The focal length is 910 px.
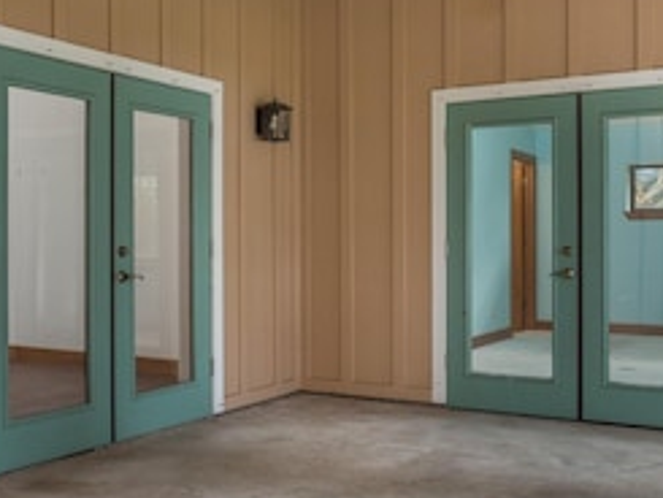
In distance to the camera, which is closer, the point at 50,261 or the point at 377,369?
the point at 50,261

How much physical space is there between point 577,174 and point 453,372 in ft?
5.86

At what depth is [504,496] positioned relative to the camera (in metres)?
4.73

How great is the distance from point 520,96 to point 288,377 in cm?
293

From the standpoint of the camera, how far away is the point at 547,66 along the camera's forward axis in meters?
6.77

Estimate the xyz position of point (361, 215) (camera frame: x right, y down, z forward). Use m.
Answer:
(0.24, -0.28, 7.48)

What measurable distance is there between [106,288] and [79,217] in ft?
1.55

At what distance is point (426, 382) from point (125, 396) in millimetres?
2494

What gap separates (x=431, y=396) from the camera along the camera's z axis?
7216mm

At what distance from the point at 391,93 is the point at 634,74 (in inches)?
73.8

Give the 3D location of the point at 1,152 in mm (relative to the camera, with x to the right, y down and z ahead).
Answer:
(-1822, -530, 4982)

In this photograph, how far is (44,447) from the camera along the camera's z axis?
528 centimetres

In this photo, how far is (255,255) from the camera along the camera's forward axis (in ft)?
23.4

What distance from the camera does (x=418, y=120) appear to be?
7.25 meters

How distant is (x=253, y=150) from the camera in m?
7.11

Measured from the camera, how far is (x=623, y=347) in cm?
645

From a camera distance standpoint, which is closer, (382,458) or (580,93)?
(382,458)

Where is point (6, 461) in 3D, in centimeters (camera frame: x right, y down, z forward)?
(-180, 118, 502)

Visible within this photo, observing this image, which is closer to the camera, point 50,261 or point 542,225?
point 50,261

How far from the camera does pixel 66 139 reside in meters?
5.47

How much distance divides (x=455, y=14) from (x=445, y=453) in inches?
134
